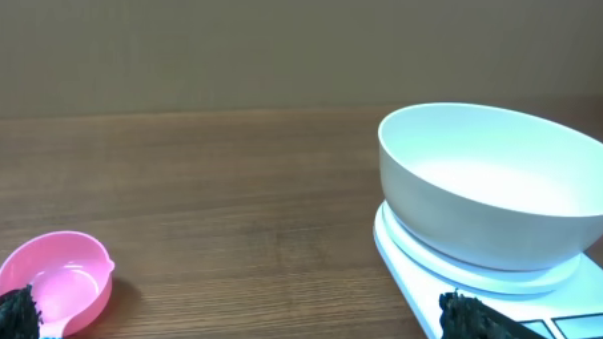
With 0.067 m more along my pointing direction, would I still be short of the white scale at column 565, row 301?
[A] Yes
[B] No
A
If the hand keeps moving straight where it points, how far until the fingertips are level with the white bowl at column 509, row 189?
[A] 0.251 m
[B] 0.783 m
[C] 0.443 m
A
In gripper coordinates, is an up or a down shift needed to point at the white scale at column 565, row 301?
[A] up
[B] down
B
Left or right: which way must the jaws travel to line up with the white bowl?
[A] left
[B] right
B
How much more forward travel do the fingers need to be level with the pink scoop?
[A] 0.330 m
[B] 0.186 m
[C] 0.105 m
B
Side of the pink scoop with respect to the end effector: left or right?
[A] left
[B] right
A
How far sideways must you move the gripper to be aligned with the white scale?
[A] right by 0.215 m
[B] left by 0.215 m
A
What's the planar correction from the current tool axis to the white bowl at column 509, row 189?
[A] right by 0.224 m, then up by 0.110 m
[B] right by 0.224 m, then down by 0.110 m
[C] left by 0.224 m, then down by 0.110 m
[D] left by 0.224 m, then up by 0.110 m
B
